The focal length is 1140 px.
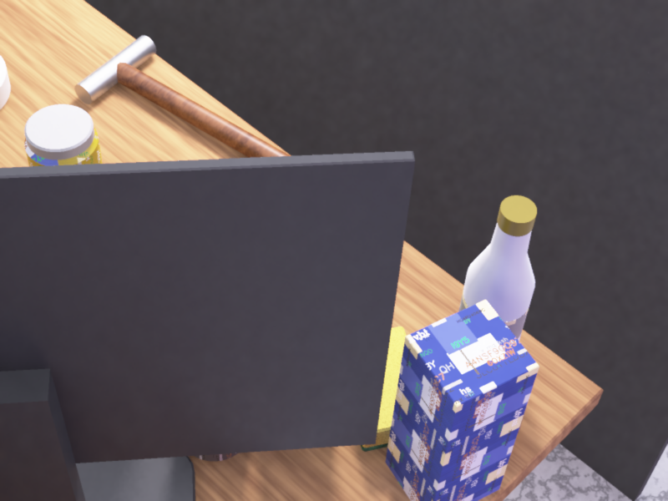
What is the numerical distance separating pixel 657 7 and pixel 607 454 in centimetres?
77.7

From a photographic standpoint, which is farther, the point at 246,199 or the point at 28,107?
the point at 28,107

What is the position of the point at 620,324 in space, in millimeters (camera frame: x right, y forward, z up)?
(387, 1538, -100)

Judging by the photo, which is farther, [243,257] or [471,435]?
[471,435]

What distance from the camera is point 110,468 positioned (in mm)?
1009

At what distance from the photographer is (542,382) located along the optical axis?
3.602 ft

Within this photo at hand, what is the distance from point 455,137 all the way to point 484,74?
13.5 cm

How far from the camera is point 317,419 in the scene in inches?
33.10

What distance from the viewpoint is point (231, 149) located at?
1.279m

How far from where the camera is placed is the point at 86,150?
113.1 cm

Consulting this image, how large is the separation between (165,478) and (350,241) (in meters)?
0.412

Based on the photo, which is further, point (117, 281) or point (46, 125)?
point (46, 125)

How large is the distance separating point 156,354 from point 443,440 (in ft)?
0.841

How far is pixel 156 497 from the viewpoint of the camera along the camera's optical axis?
3.259 feet

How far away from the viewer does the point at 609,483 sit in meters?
1.769

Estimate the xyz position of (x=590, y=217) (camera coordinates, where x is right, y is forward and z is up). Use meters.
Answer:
(0.329, 1.463, 0.042)

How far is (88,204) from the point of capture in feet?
2.091
